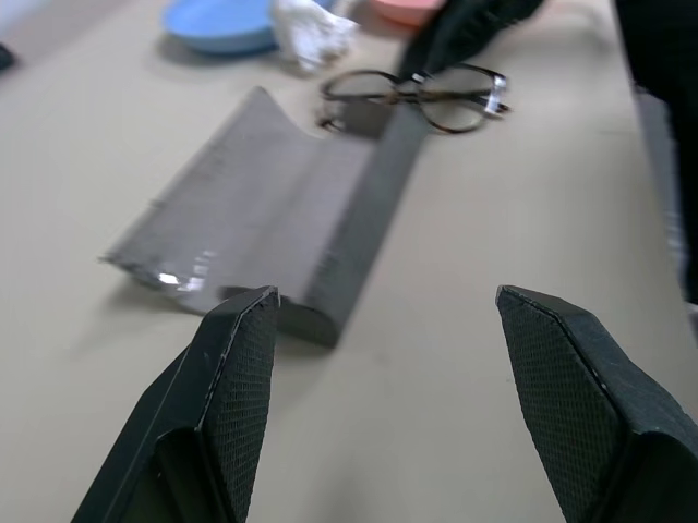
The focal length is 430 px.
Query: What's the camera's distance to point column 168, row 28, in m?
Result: around 0.43m
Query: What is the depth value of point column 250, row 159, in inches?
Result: around 11in
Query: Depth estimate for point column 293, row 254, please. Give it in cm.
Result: around 23cm
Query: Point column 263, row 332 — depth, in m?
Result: around 0.09m
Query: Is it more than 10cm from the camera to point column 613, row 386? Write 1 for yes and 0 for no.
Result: 0
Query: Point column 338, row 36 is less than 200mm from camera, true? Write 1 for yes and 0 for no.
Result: 0
